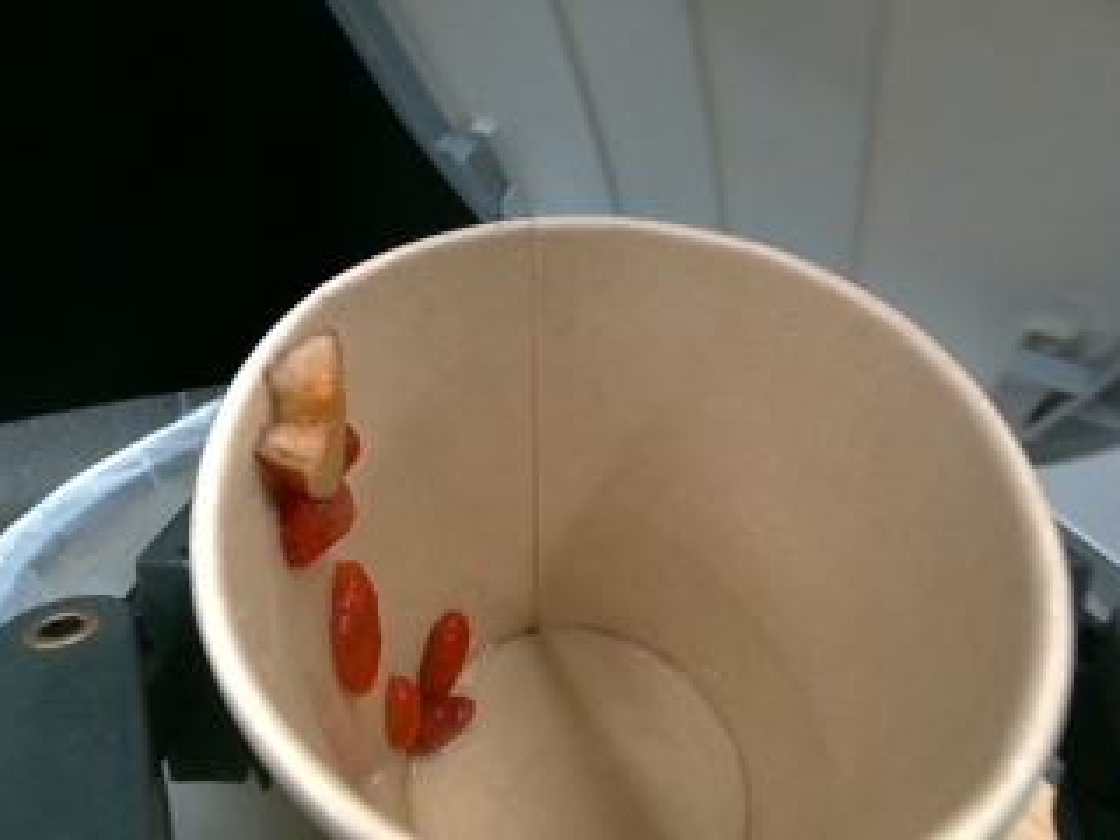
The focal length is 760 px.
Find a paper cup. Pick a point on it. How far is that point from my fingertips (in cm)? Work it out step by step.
Where the fingertips would meet: at (561, 478), depth ~ 11.2 cm
Paper cup: at (638, 526), depth ~ 14.7 cm
Ahead = object depth - fingertip depth = 14.7 - 11.2 = 3.5 cm
Right of the fingertips ~ 1.8 cm
Down from the fingertips ~ 1.2 cm
Total distance = sqrt(ahead**2 + right**2 + down**2) = sqrt(3.5**2 + 1.8**2 + 1.2**2) = 4.1 cm
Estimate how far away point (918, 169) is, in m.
0.130
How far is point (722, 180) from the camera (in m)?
0.169
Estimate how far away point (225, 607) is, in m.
0.065
